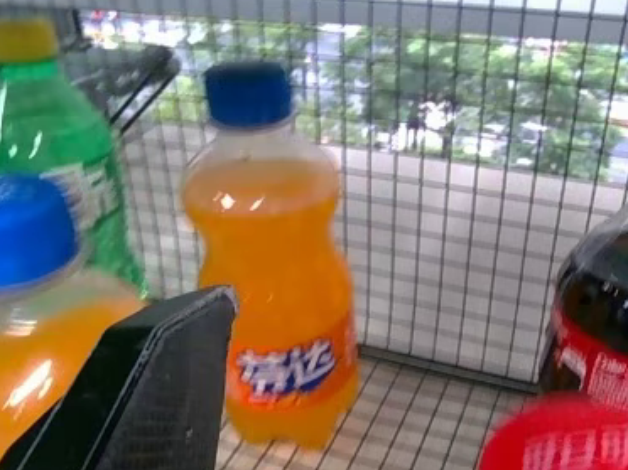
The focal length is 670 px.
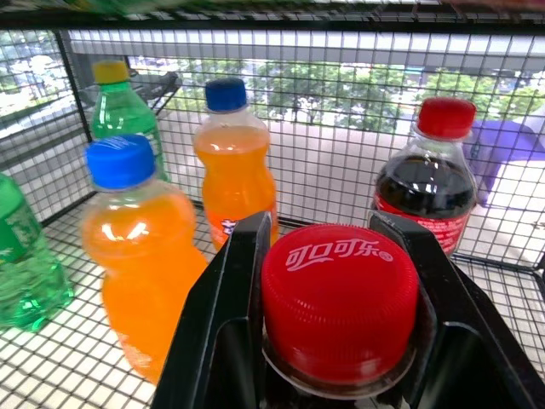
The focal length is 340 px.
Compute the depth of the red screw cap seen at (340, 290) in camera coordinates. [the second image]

About 0.06 m

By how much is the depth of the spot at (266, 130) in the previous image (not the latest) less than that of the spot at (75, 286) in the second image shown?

0.05 m

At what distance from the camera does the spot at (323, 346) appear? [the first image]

About 0.30 m

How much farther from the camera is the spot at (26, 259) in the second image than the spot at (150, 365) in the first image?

0.19 m

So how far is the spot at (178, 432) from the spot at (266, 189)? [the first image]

About 0.18 m

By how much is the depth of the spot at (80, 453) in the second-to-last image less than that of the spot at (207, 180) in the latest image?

0.20 m

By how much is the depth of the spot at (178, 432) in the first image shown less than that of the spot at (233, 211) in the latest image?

0.18 m

